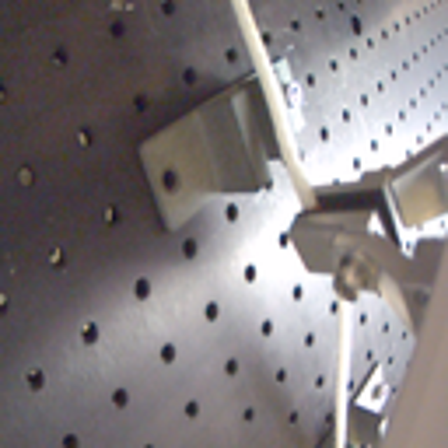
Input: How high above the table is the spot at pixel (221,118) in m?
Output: 0.020 meters
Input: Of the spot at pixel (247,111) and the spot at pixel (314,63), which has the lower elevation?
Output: the spot at pixel (314,63)
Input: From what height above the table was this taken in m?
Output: 0.135 meters
